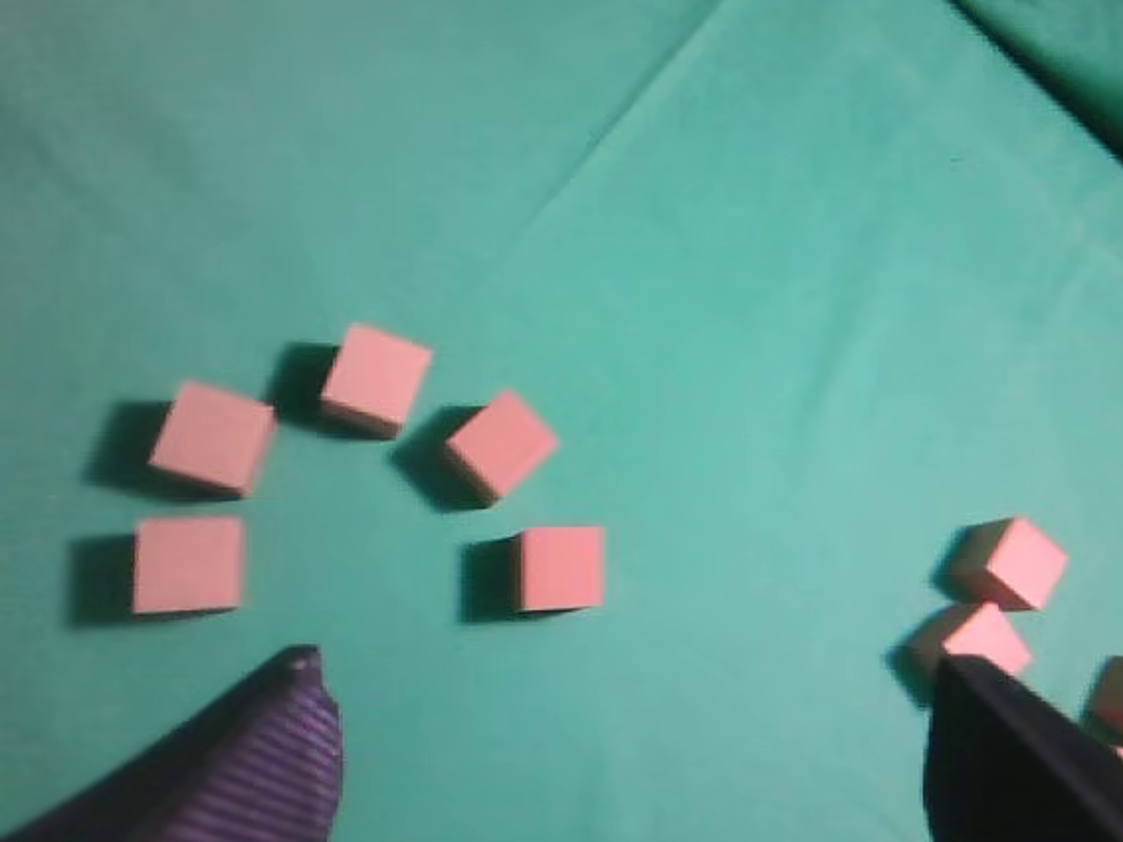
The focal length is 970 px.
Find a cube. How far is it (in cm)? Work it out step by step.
Pixel: (381, 369)
Edges: (356, 424), (393, 337)
Apparent size = √((393 − 356)² + (424 − 337)²) = 95 px
True size ≈ 3.6 cm
Distance from the camera = focal length × true size / apparent size = 970 × 3.6 / 95 = 36.8 cm
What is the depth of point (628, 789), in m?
0.386
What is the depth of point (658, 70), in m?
0.464
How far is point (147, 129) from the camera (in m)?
0.389
